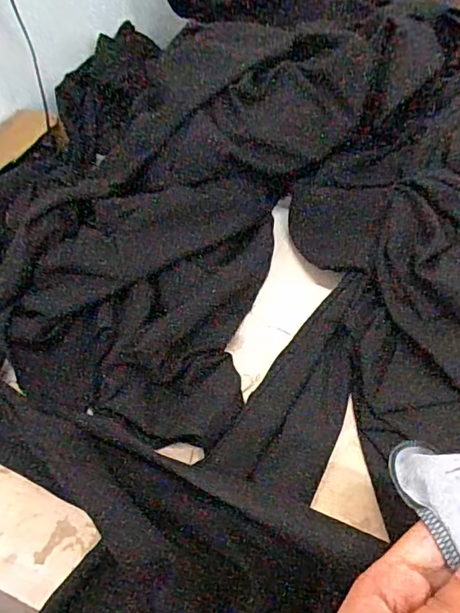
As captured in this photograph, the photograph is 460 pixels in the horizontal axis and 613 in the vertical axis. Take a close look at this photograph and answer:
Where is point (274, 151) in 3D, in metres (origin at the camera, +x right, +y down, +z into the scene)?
(0.050, -0.169, 0.581)

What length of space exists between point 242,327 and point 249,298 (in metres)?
0.035

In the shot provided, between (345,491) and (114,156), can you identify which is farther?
(114,156)

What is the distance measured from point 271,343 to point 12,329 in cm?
24.1

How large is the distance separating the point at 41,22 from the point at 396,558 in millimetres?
781

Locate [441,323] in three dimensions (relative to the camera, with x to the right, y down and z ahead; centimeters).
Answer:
(17.8, 1.5, 42.1)

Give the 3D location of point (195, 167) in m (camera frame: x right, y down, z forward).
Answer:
(-0.035, -0.140, 0.538)

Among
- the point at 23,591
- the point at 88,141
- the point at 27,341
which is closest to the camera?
the point at 23,591

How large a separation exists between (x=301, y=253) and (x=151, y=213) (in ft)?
0.547

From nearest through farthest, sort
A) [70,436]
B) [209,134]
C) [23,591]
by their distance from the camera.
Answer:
[23,591], [70,436], [209,134]

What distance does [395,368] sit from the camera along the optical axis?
42.2 cm

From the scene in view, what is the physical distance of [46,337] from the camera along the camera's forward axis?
461 millimetres

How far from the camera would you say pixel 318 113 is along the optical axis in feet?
1.937

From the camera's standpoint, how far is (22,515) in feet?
1.297

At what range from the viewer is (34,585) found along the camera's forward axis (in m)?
0.358

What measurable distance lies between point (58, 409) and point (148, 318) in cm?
11.1

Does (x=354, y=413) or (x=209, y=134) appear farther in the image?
(x=209, y=134)

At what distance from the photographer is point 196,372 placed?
1.466 ft

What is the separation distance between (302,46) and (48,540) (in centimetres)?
55.9

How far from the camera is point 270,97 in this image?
1.915 ft

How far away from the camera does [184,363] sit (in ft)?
1.478

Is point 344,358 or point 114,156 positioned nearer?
point 344,358

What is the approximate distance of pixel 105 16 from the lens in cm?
82.4
